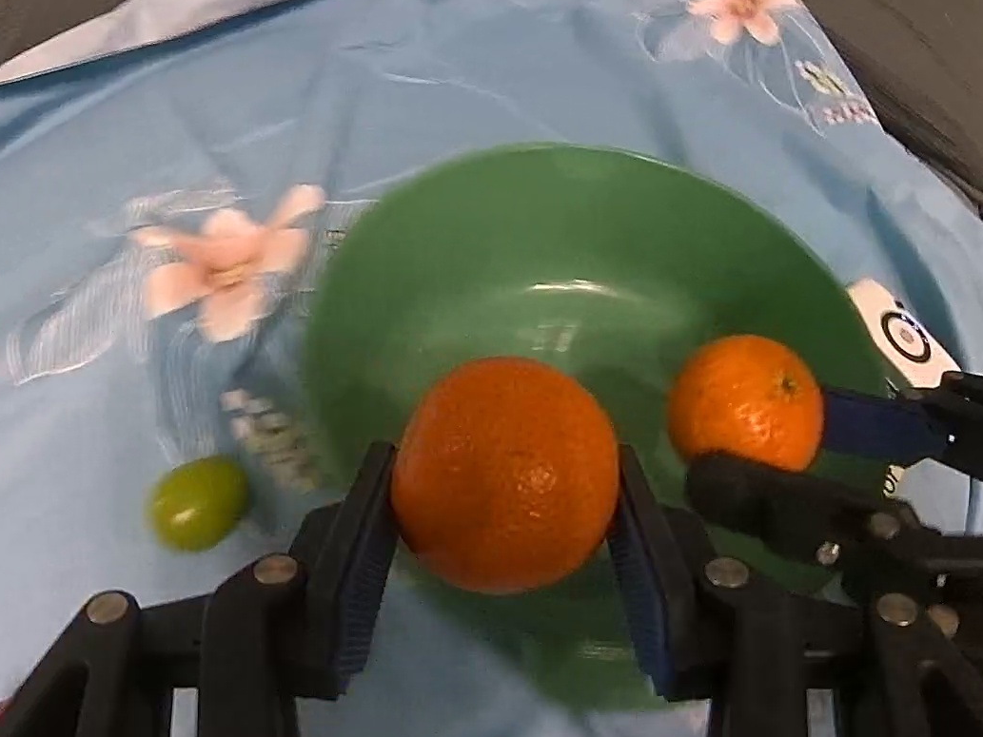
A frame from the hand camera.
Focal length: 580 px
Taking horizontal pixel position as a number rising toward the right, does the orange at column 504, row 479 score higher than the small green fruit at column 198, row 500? yes
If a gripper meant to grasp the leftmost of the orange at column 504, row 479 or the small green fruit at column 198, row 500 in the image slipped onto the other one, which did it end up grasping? the orange
